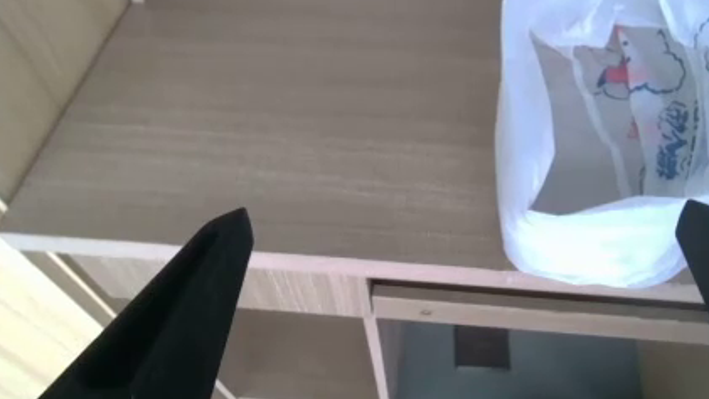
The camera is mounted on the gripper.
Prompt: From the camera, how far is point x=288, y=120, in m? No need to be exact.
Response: 0.54 metres

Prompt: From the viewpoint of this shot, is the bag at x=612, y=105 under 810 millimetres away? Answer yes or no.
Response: yes

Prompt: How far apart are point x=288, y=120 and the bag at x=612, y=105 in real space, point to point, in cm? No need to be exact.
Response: 31 centimetres

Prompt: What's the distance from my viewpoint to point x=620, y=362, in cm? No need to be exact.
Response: 104 centimetres

